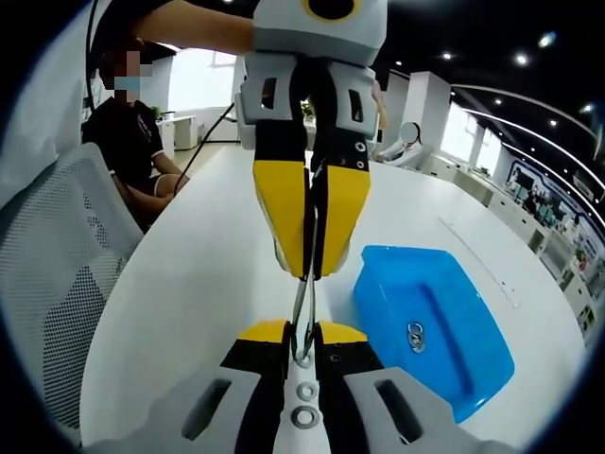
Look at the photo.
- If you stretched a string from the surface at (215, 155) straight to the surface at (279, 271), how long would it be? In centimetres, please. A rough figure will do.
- About 51 centimetres apart.
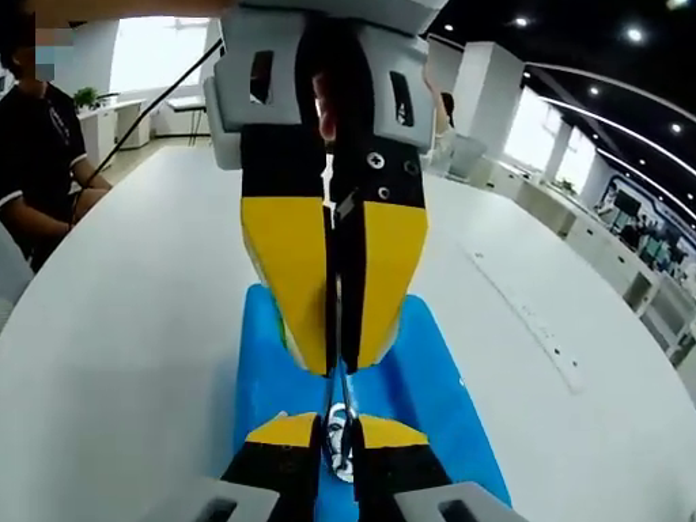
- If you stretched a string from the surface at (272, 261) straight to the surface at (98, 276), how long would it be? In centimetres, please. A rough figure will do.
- About 26 centimetres apart.
